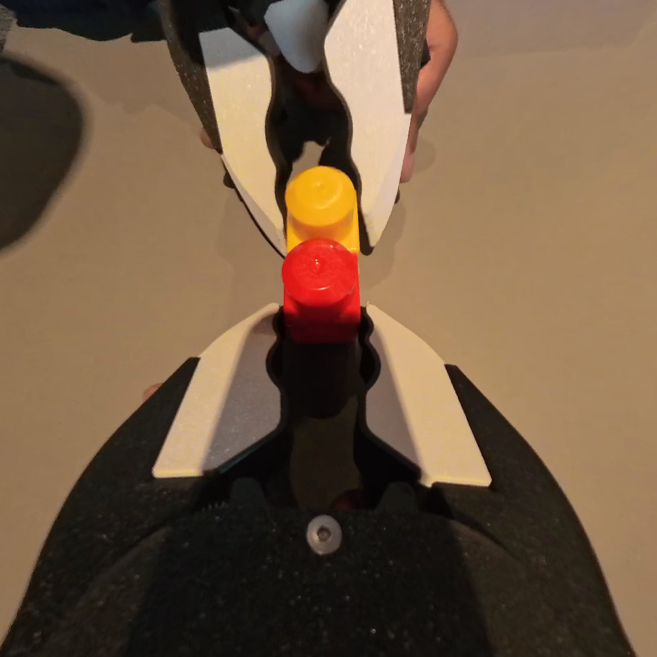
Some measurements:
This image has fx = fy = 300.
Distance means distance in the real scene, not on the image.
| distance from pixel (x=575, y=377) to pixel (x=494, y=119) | 16.1 cm |
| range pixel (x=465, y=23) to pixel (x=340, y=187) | 20.9 cm |
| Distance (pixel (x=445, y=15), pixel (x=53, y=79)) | 27.0 cm |
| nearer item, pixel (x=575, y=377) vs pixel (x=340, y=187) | pixel (x=340, y=187) |
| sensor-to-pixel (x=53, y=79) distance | 21.2 cm |
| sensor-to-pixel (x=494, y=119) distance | 18.8 cm |
